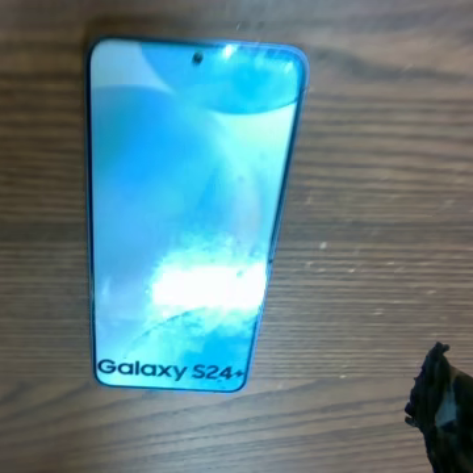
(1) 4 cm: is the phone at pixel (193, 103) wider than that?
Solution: Yes.
